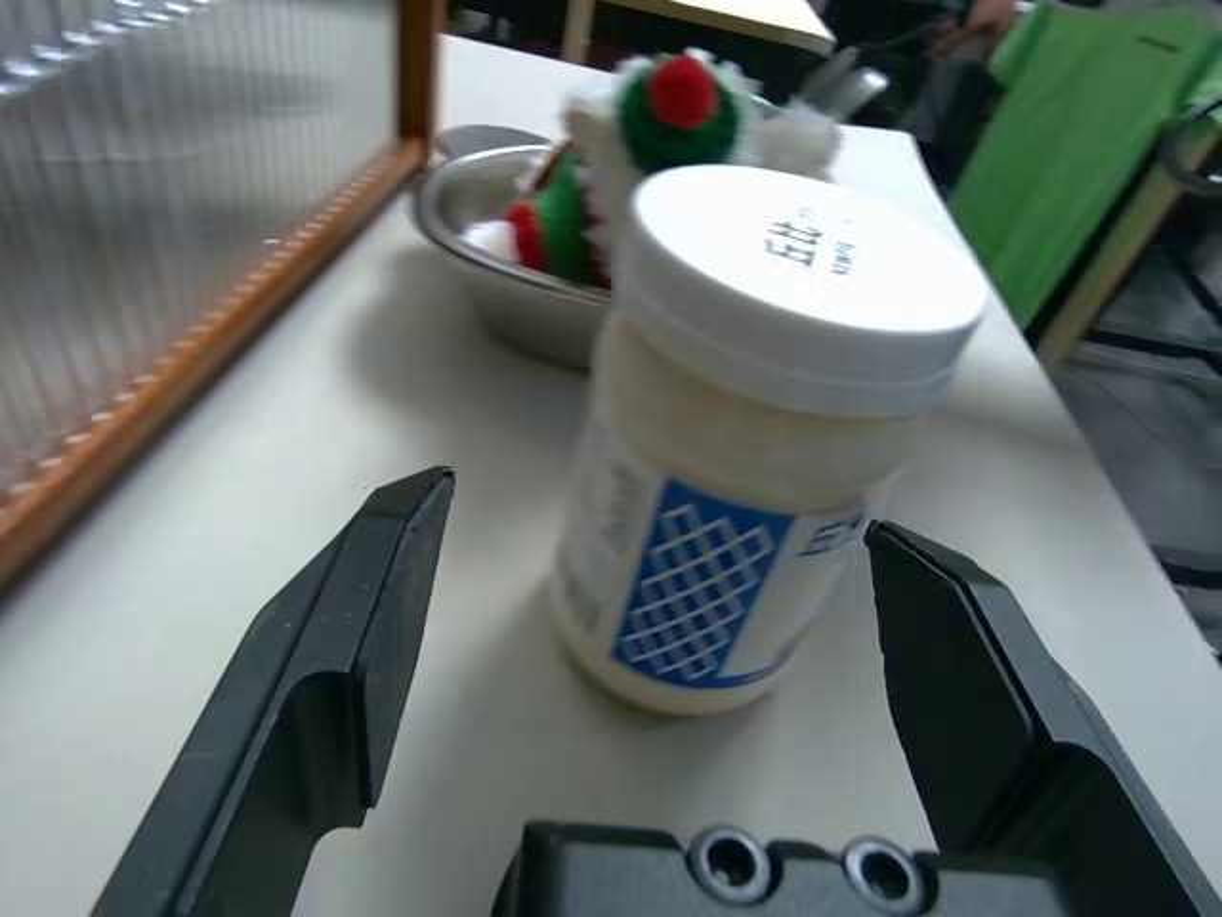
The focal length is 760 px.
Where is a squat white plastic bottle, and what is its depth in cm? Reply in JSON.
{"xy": [791, 319], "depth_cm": 10.5}
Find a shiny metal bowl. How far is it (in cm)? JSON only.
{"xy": [548, 316], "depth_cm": 23.4}
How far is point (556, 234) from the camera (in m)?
0.243
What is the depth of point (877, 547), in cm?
11.8
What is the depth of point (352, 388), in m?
0.230
